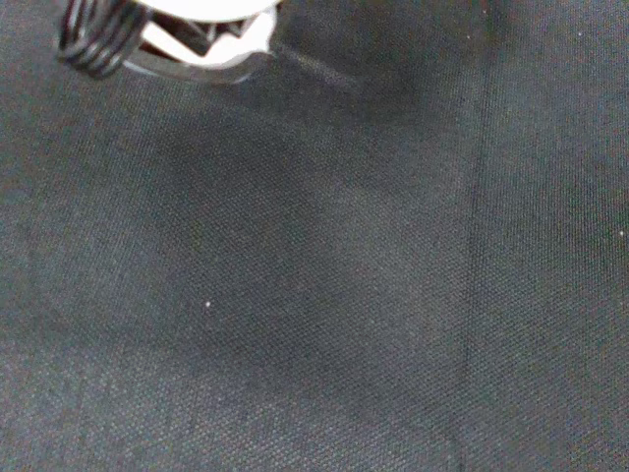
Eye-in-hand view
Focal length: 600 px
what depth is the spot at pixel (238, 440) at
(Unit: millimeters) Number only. 116
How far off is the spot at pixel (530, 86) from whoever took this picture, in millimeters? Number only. 158
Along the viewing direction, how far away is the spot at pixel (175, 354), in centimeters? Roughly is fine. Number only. 12
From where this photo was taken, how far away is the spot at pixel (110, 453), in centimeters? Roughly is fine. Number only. 11
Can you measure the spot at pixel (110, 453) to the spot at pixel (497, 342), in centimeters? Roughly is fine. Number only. 8
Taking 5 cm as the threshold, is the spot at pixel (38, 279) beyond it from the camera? Yes.
